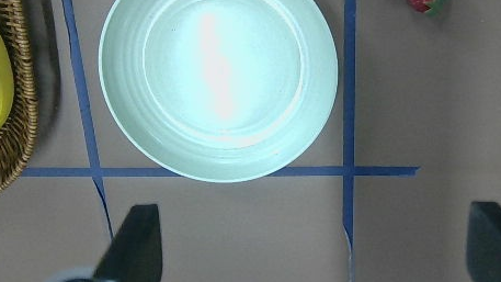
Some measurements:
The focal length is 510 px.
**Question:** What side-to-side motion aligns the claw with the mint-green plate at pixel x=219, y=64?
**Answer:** 0.065m left

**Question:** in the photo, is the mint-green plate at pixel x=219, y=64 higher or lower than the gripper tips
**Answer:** higher

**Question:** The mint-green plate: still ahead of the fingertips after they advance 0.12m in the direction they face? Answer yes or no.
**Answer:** yes

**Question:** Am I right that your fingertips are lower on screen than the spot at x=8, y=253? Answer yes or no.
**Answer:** no

